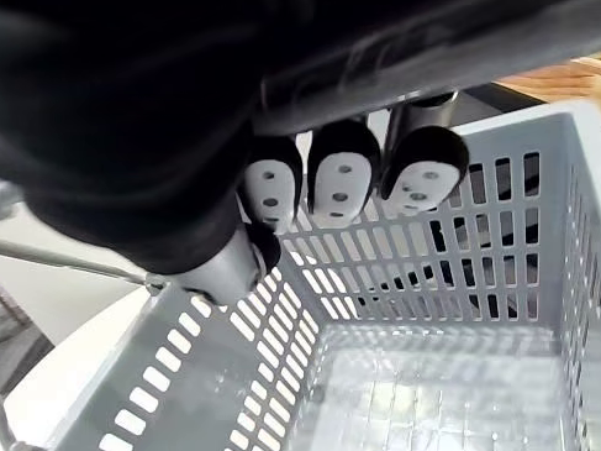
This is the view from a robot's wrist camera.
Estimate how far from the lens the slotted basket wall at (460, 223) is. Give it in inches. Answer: 11 in, roughly.
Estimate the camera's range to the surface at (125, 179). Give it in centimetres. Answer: Estimated at 6 cm.
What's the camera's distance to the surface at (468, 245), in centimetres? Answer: Estimated at 28 cm.
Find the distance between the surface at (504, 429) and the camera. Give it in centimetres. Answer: Estimated at 27 cm.
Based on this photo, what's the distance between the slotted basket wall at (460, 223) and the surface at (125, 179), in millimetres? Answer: Estimated: 264 mm.
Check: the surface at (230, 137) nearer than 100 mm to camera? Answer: yep
